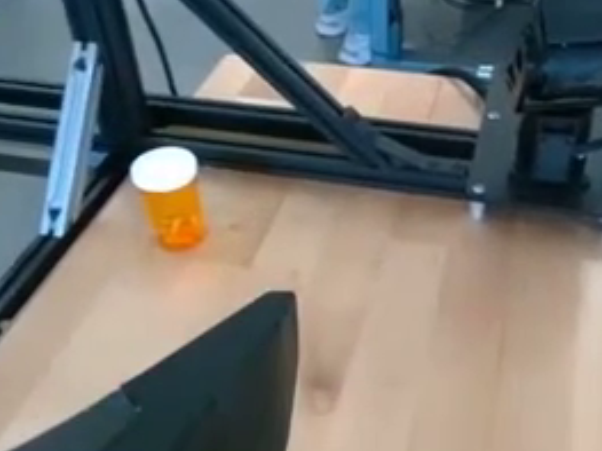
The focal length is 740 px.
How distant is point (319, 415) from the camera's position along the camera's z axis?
0.452 metres

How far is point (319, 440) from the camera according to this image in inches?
17.25

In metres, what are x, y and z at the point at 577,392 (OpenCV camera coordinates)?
(0.172, 0.104, 0.442)

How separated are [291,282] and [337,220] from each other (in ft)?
0.238

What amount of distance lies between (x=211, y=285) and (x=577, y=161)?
0.294 metres

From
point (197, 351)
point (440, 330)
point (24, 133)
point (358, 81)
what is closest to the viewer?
point (197, 351)

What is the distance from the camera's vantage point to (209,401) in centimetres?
7.2

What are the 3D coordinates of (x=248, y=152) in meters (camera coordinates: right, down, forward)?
(-0.042, -0.063, 0.638)

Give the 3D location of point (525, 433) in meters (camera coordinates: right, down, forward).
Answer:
(0.133, 0.123, 0.425)

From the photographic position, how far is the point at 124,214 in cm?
61.4

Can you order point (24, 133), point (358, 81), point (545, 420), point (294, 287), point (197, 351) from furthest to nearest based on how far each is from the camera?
point (358, 81), point (24, 133), point (294, 287), point (545, 420), point (197, 351)

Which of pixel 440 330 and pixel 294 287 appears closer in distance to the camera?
pixel 440 330

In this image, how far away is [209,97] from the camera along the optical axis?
2.391 ft

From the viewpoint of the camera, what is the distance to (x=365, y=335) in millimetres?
496

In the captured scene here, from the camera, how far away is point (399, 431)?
0.437 meters

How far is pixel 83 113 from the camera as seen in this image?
1.979 feet

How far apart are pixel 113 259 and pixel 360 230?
185mm

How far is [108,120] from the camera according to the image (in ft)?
2.104

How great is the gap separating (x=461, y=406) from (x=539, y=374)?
2.22 inches

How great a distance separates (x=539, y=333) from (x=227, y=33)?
0.313 meters

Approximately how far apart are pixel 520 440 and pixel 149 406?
0.393m

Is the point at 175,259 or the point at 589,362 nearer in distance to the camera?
the point at 589,362

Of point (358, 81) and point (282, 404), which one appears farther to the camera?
point (358, 81)
